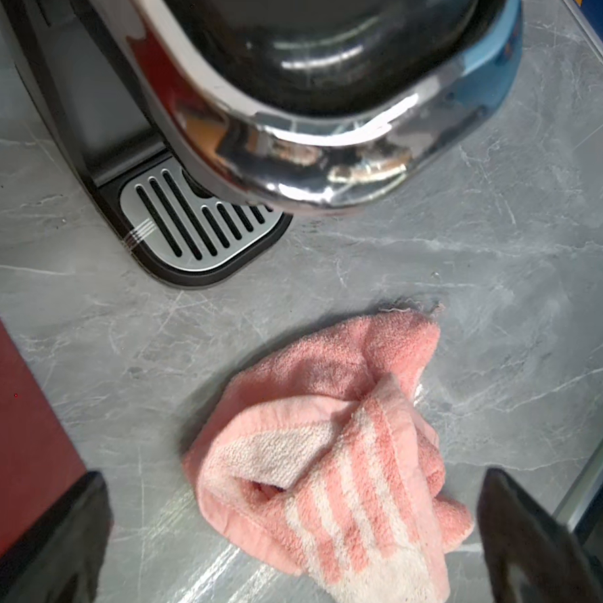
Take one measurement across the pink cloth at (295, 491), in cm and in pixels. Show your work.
Real span ≈ 15.5 cm
Opposite edges: (200, 508), (442, 465)
Span in the image = sqrt((442 - 200)^2 + (508 - 465)^2) = 246 px
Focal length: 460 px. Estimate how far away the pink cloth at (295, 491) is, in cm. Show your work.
Depth = focal length * real span / span in the image = 460 * 15.5 / 246 = 29.0 cm
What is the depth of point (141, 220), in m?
0.28
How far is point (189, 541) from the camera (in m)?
0.27
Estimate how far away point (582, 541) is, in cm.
34.2
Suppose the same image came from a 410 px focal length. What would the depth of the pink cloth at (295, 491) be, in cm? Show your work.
Depth = focal length * real span / span in the image = 410 * 15.5 / 246 = 25.8 cm
